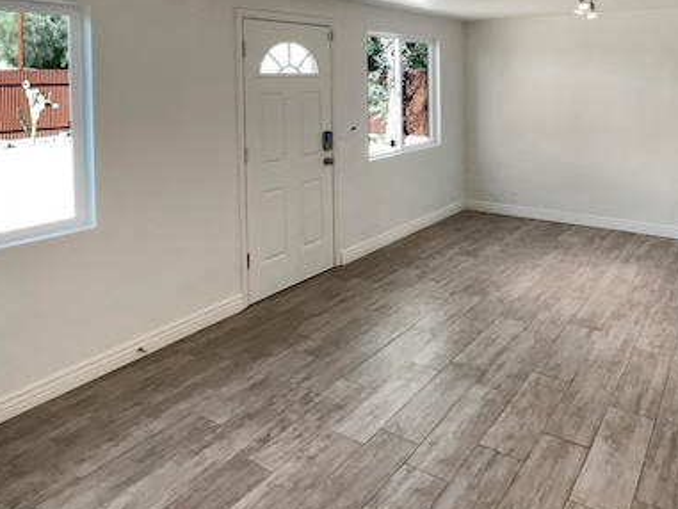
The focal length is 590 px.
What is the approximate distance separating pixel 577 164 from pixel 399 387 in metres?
4.39

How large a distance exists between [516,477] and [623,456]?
0.52 m

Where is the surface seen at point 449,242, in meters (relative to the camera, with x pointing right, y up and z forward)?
(1.16, 0.12, 6.03)

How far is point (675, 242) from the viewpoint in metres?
5.76

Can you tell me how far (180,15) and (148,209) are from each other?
4.00 ft

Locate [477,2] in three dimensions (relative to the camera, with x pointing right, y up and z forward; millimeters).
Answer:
(1263, 2279, 5205)

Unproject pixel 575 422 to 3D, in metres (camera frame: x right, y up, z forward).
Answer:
(1.15, -0.81, 2.76)

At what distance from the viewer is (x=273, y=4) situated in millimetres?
4357

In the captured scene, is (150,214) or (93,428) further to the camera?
(150,214)

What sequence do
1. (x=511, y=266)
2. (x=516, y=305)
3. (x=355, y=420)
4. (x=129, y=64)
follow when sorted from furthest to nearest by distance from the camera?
(x=511, y=266), (x=516, y=305), (x=129, y=64), (x=355, y=420)

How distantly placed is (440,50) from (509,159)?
5.02 ft

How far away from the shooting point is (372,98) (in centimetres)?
595

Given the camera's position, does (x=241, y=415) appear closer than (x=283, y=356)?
Yes

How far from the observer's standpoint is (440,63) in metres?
6.61

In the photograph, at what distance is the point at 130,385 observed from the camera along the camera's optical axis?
3389 millimetres

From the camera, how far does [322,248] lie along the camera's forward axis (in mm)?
5203

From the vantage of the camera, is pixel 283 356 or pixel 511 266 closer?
pixel 283 356

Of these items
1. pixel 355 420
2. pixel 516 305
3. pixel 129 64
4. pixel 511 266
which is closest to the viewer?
pixel 355 420

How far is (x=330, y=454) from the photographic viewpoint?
2642mm

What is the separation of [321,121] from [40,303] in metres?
2.65

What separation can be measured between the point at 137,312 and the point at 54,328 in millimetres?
517

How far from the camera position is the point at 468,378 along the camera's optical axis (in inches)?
128

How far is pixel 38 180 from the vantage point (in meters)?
3.29
